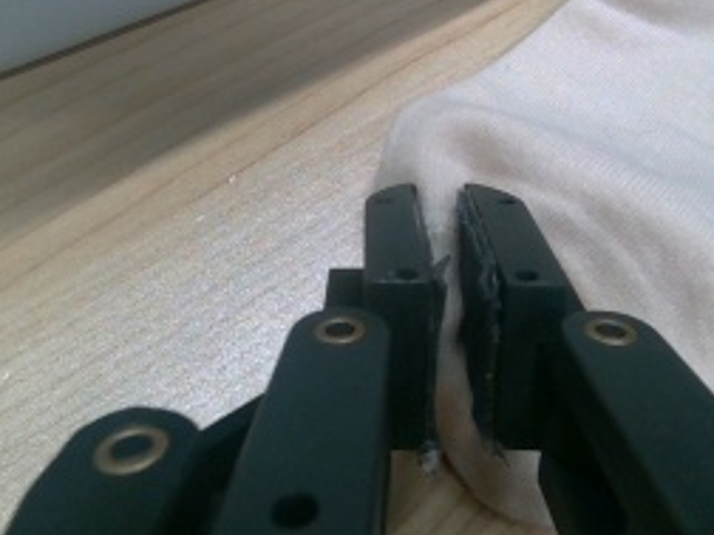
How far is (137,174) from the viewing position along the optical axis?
4.72 inches

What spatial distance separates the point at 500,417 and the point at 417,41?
0.093 meters

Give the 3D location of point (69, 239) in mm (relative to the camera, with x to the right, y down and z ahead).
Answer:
(-51, -5, 113)

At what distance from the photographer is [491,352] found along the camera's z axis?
0.081 meters

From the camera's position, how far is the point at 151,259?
0.113 metres

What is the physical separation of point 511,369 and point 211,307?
56 millimetres

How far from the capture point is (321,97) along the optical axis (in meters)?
0.131

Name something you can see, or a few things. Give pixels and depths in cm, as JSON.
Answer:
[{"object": "sock", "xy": [675, 128], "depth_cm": 12.5}]

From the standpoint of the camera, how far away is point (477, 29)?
144 mm

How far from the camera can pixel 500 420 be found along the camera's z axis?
0.082m

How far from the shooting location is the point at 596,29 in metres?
0.139

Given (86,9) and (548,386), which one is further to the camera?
(86,9)

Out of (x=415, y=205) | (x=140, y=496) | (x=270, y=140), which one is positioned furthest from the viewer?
(x=270, y=140)

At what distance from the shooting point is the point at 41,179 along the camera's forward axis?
11.8cm

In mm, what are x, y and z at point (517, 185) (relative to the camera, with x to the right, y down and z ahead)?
(29, -15, 110)

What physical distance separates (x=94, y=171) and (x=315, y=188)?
42mm

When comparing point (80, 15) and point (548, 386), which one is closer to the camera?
point (548, 386)

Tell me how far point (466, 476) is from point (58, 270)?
0.077 metres
